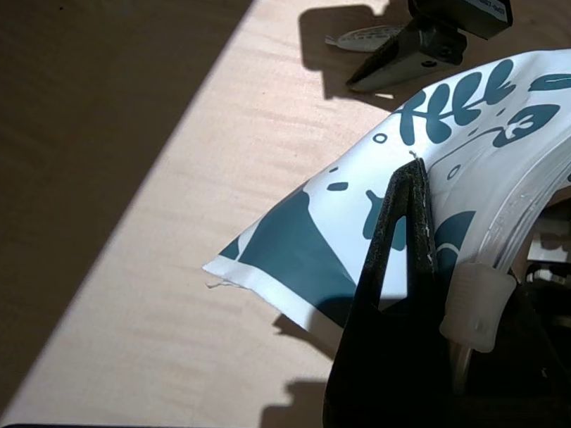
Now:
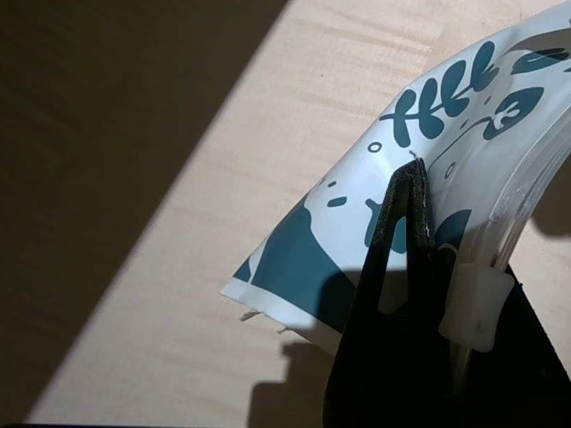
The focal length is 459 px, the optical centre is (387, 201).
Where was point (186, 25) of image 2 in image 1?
[146, 56]
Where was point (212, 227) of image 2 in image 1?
[173, 222]
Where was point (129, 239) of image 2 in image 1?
[102, 237]
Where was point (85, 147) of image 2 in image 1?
[60, 162]
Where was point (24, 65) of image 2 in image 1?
[4, 95]
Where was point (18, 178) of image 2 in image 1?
[2, 191]
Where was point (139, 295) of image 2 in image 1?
[112, 282]
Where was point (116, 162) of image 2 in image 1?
[88, 173]
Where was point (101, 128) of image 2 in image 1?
[74, 145]
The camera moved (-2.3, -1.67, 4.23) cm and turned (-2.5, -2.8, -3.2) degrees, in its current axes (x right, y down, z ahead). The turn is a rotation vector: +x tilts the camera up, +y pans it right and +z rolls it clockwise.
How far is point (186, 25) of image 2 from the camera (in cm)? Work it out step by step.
Same point in image 1: (146, 56)
Lens distortion: small
Corrected for the turn = (146, 56) rotated by (2.5, 2.8, 3.2) degrees = (179, 25)
Shift in x = 179 - 186 = -7 px, too small to triangulate
Depth ≈ 22.9 cm
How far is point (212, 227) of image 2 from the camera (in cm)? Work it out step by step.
Same point in image 1: (173, 222)
Lens distortion: small
Corrected for the turn = (173, 222) rotated by (2.5, 2.8, 3.2) degrees = (200, 191)
Shift in y = 191 - 227 = -36 px
Pixels from centre = 191 - 201 = -10 px
Depth = (focal length * move down - pixels from centre * move ahead) / shift = (459 * (-1.67) - (-10) * 4.23) / (-36) = (-766.53 - (-42.3)) / (-36) = -724.23 / (-36) = 20.1 cm
